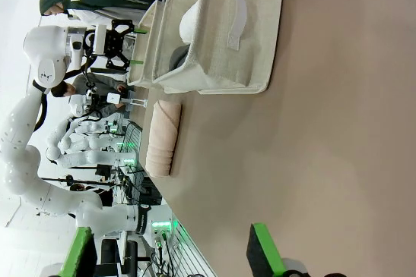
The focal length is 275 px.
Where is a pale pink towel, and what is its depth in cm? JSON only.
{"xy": [162, 139], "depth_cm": 73.9}
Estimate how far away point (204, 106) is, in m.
0.602
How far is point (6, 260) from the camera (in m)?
3.298
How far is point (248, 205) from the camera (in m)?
0.403
